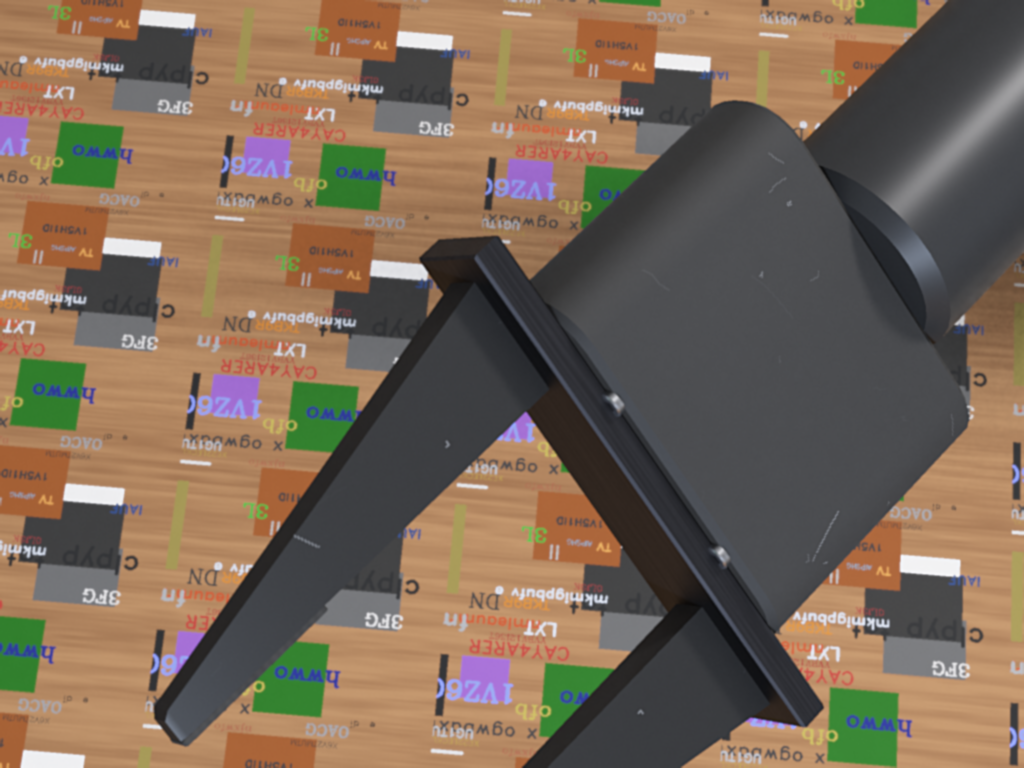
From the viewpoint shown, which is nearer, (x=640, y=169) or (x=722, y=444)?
(x=722, y=444)

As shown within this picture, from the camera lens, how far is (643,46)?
5.903 ft

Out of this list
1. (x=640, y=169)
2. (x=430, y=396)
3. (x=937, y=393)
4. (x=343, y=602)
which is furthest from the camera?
(x=640, y=169)

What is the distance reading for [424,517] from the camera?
1.664 metres

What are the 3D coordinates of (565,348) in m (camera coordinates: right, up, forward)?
(0.009, 0.006, 0.484)

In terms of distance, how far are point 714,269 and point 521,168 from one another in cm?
127.0

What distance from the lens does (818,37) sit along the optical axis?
1.805 meters

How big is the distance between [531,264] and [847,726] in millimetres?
333

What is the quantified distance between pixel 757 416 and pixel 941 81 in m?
0.072

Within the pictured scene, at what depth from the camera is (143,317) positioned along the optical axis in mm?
1713

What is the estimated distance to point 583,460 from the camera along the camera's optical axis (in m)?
0.499

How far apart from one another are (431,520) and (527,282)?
118.8 cm

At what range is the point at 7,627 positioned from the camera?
1.630 m

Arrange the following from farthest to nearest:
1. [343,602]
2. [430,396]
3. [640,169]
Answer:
[640,169] > [343,602] > [430,396]

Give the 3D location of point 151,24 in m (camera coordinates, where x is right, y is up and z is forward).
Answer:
(-0.221, 0.220, 1.797)

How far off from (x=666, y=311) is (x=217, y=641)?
95 mm

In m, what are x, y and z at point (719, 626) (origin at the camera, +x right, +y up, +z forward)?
(0.036, -0.042, 0.506)

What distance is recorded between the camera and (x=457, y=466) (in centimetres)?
48.1

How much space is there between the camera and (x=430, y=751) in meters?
1.606

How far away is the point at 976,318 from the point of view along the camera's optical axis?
1.726m

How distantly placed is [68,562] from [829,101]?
0.538m

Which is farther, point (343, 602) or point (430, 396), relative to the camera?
point (343, 602)

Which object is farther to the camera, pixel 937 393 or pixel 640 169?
pixel 640 169
